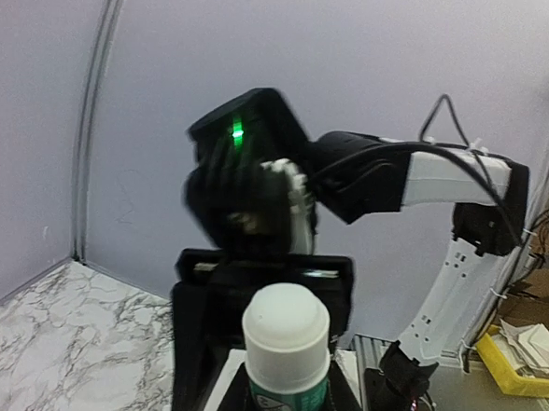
Operator: farther from camera: the point at (x=382, y=156) or the point at (x=467, y=75)?
1) the point at (x=467, y=75)
2) the point at (x=382, y=156)
Robot: 1)
Operator: The point at (x=544, y=332) and the point at (x=467, y=75): distance?
1) 74.4 centimeters
2) 38.3 centimeters
3) 144.5 centimeters
4) 19.7 centimeters
Robot: 1)
Operator: In this image, which is closer: the point at (x=544, y=332) or the point at (x=539, y=63)?
1) the point at (x=544, y=332)
2) the point at (x=539, y=63)
Robot: 2)
Operator: What distance separates the point at (x=404, y=279) from the point at (x=250, y=50)?
1) 24.3 centimeters
2) 86.5 centimeters
3) 56.7 centimeters
4) 37.1 centimeters
Robot: 3)
Operator: Tell me the distance between the camera and the point at (x=250, y=50).
1) 106.5 centimeters
2) 204.2 centimeters
3) 55.6 centimeters
Robot: 3)
Operator: Give me the depth of the point at (x=404, y=279).
1) 62.9 centimeters
2) 113.0 centimeters
Robot: 1)
Operator: For this image, determine the depth of the point at (x=539, y=75).
1) 46.1 centimeters
2) 28.6 centimeters
3) 74.4 centimeters
4) 17.7 centimeters
Robot: 1)
